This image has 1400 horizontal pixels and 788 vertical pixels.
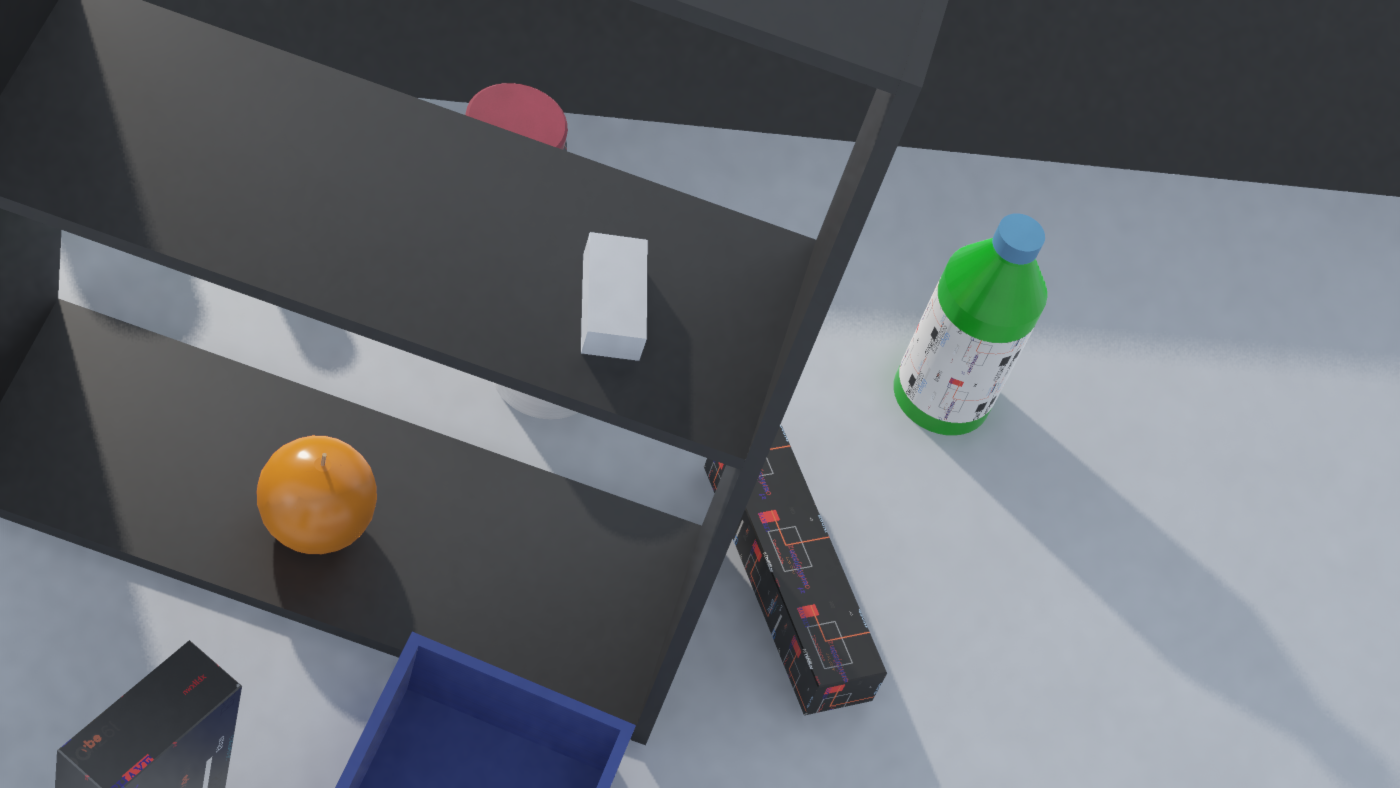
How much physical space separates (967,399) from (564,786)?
385 mm

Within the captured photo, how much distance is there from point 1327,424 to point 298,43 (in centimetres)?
77.8

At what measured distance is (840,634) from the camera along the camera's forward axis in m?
1.636

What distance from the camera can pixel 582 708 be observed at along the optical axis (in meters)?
1.546

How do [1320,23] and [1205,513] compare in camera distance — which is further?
[1320,23]

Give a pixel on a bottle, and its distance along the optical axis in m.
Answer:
(973, 329), 1.702 m

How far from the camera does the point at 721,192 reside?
6.138 feet

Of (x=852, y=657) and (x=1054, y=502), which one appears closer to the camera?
(x=852, y=657)

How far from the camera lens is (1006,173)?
1941 mm

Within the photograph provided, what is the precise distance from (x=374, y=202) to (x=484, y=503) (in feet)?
1.001

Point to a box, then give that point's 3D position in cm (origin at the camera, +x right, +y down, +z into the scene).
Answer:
(803,588), at (6.3, 11.9, 164.9)

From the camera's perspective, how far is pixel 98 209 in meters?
1.373

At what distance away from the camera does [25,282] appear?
159.2 cm

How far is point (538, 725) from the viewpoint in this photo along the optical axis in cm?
156.9

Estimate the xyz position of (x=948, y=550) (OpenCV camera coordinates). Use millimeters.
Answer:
(159, 100, 1735)

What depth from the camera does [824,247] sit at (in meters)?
1.322

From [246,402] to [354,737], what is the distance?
0.773ft

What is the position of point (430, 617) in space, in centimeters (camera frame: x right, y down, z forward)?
(-16.0, 13.3, 161.1)
